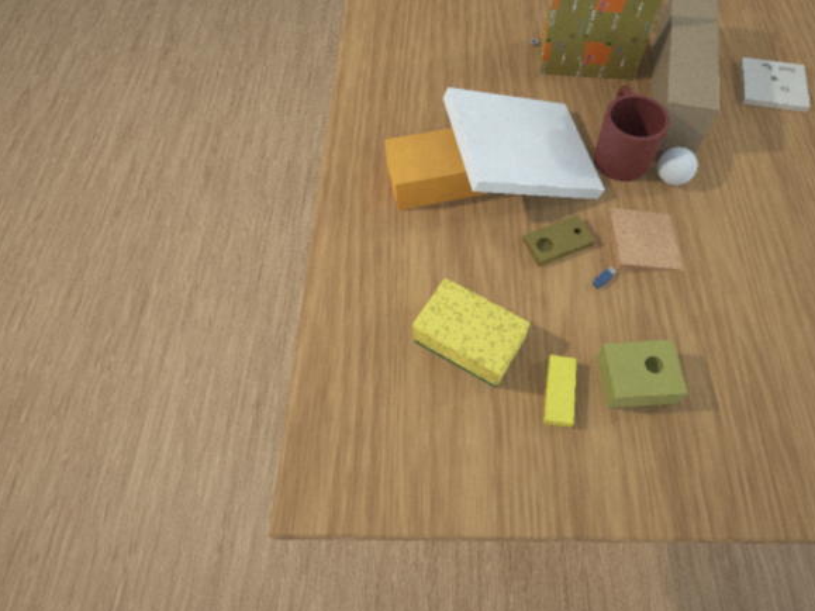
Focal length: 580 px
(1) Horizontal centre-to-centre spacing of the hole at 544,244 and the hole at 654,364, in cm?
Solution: about 17 cm
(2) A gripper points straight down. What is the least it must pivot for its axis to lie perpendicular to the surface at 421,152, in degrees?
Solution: about 0°
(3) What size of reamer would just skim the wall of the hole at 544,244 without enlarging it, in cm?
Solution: about 2 cm
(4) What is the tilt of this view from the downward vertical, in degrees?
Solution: about 27°
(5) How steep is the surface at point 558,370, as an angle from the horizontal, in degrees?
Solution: about 1°
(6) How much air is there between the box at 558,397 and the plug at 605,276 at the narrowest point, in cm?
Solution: about 9 cm
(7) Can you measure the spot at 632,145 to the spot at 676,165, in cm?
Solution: about 6 cm
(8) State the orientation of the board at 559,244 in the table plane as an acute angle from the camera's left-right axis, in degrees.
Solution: about 22°
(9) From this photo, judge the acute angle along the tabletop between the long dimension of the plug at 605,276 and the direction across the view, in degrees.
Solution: about 41°
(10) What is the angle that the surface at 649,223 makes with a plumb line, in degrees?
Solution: about 78°
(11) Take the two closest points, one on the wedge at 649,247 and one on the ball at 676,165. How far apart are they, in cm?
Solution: about 4 cm
